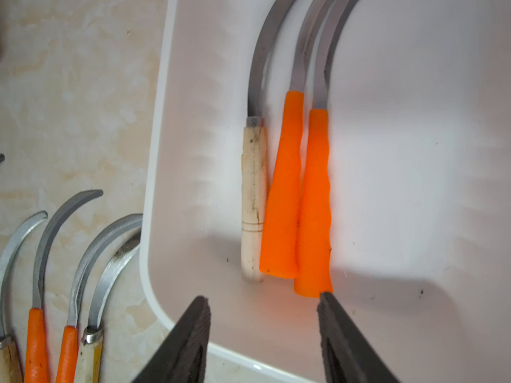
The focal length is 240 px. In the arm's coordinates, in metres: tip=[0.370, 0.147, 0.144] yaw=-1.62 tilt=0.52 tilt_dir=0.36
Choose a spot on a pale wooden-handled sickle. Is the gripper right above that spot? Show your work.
Pale wooden-handled sickle: pixel (92, 338)
Going straight down, the gripper lands at: (295, 243)
Error right in the picture ~ -0.227 m
Error up in the picture ~ -0.118 m
Picture right, in the arm's axes = (cos(yaw), sin(yaw)) = (cos(-1.62), sin(-1.62)) = (-0.049, -0.999)
Picture up, in the arm's axes = (-sin(yaw), cos(yaw)) = (0.999, -0.049)
Move = error right * picture right + error up * picture up = -0.227 * (-0.049, -0.999) + (-0.118) * (0.999, -0.049) = (-0.107, 0.233) m
Goal = tip + move = (0.370, 0.147) + (-0.107, 0.233) = (0.263, 0.380) m
Distance to move = sqrt((-0.107)**2 + 0.233**2) = 0.256 m
Lined up (within 0.02 m)? 0.256 >= 0.02, so no
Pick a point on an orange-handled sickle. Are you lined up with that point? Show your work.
Orange-handled sickle: pixel (278, 246)
Going straight down, the gripper lands at: (295, 243)
Error right in the picture ~ -0.014 m
Error up in the picture ~ -0.003 m
Picture right, in the arm's axes = (cos(yaw), sin(yaw)) = (cos(-1.62), sin(-1.62)) = (-0.049, -0.999)
Picture up, in the arm's axes = (-sin(yaw), cos(yaw)) = (0.999, -0.049)
Move = error right * picture right + error up * picture up = -0.014 * (-0.049, -0.999) + (-0.003) * (0.999, -0.049) = (-0.002, 0.014) m
Goal = tip + move = (0.370, 0.147) + (-0.002, 0.014) = (0.368, 0.161) m
Distance to move = sqrt((-0.002)**2 + 0.014**2) = 0.014 m
Lined up (within 0.02 m)? 0.014 < 0.02, so yes
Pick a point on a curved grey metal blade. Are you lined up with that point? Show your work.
Curved grey metal blade: pixel (87, 195)
Going straight down, the gripper lands at: (295, 243)
Error right in the picture ~ -0.240 m
Error up in the picture ~ 0.029 m
Picture right, in the arm's axes = (cos(yaw), sin(yaw)) = (cos(-1.62), sin(-1.62)) = (-0.049, -0.999)
Picture up, in the arm's axes = (-sin(yaw), cos(yaw)) = (0.999, -0.049)
Move = error right * picture right + error up * picture up = -0.240 * (-0.049, -0.999) + 0.029 * (0.999, -0.049) = (0.041, 0.238) m
Goal = tip + move = (0.370, 0.147) + (0.041, 0.238) = (0.411, 0.385) m
Distance to move = sqrt(0.041**2 + 0.238**2) = 0.242 m
Lined up (within 0.02 m)? 0.242 >= 0.02, so no
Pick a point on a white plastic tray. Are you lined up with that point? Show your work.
White plastic tray: pixel (474, 92)
Going straight down, the gripper lands at: (295, 243)
Error right in the picture ~ 0.134 m
Error up in the picture ~ 0.110 m
Picture right, in the arm's axes = (cos(yaw), sin(yaw)) = (cos(-1.62), sin(-1.62)) = (-0.049, -0.999)
Picture up, in the arm's axes = (-sin(yaw), cos(yaw)) = (0.999, -0.049)
Move = error right * picture right + error up * picture up = 0.134 * (-0.049, -0.999) + 0.110 * (0.999, -0.049) = (0.103, -0.139) m
Goal = tip + move = (0.370, 0.147) + (0.103, -0.139) = (0.473, 0.008) m
Distance to move = sqrt(0.103**2 + (-0.139)**2) = 0.173 m
Lined up (within 0.02 m)? 0.173 >= 0.02, so no
